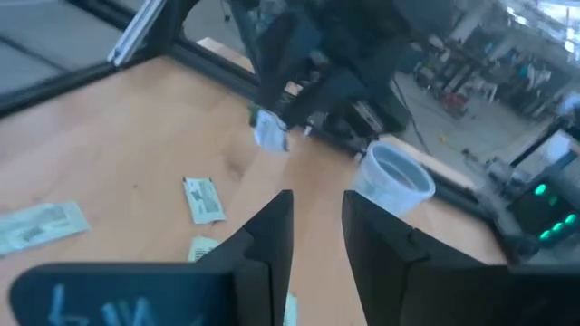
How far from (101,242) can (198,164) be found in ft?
0.46

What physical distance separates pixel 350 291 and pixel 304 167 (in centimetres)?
19.8

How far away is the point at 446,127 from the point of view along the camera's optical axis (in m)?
3.87

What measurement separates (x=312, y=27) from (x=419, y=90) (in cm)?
454.0

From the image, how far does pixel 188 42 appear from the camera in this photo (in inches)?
22.10

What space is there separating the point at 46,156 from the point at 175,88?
22.5 cm

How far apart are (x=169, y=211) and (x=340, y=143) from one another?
1.137ft

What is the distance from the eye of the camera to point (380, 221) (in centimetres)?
8.0

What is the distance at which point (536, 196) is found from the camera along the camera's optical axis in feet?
9.22

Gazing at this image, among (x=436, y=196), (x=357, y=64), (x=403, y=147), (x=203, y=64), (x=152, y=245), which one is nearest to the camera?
(x=357, y=64)

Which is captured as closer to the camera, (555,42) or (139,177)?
(139,177)

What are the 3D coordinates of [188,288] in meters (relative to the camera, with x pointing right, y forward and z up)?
(-0.012, 0.035, -0.015)

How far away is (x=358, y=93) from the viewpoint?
21.9cm

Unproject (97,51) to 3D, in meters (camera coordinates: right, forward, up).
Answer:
(-0.290, 0.442, 0.166)

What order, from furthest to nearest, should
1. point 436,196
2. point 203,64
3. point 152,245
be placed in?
point 436,196
point 203,64
point 152,245

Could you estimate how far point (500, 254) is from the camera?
1.741 feet

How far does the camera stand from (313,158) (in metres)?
0.49

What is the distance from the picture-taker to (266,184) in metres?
0.39

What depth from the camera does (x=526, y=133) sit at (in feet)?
12.36

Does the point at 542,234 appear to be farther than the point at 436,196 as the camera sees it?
Yes

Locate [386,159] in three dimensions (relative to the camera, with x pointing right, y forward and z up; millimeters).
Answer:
(145, 444, 2)

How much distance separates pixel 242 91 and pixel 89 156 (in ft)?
0.97

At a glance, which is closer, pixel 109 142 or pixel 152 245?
pixel 152 245
